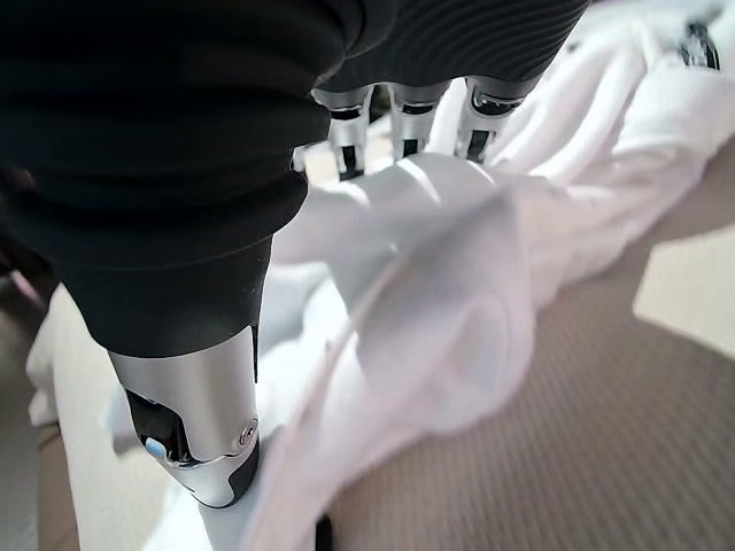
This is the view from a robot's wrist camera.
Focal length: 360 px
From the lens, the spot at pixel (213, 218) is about 0.052 meters away.
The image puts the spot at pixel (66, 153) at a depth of 0.044 meters.
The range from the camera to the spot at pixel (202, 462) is 0.076 meters.
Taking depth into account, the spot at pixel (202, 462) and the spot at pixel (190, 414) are 0.014 meters apart.
